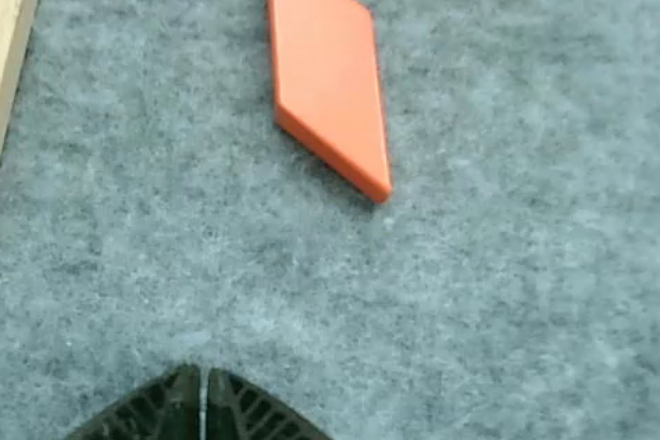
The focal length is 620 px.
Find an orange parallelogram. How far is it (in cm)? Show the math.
Pixel: (330, 67)
Endpoints: (273, 77), (378, 65)
Size in the image = sqrt((378 - 273)^2 + (77 - 65)^2) = 106 px
Actual size ≈ 2.6 cm
Distance from the camera = focal length * actual size / size in the image = 620 * 2.6 / 106 = 15.2 cm
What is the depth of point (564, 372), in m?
0.141
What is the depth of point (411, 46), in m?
0.165
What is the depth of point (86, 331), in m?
0.147
